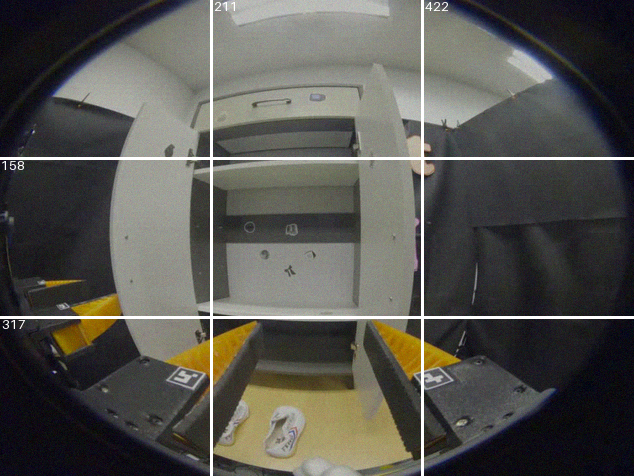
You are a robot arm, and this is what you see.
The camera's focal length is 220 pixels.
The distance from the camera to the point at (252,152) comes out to 784 mm.
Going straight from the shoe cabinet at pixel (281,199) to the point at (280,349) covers 640 mm.
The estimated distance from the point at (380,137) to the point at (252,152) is 636 mm.
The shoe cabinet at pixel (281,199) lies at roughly 813 mm from the camera.
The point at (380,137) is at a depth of 315 mm.
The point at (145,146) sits 321 mm from the camera.
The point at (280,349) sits 625 mm from the camera.
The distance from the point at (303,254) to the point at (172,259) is 481 mm.
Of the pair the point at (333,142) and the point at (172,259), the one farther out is the point at (333,142).
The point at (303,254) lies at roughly 808 mm from the camera.
